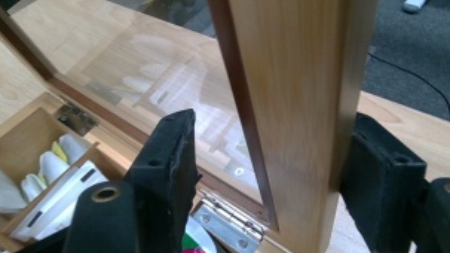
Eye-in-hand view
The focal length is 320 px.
Question: If the hinge at (x=220, y=218) and the thin white sachet at (x=2, y=194) exchange spots in this image, where does the hinge at (x=220, y=218) sit relative to the thin white sachet at (x=2, y=194), left or right?
Answer: left

Question: Going left to right through the image, is the thin white sachet at (x=2, y=194) the first of the hinge at (x=220, y=218) and the thin white sachet at (x=2, y=194) you would count?
Answer: yes

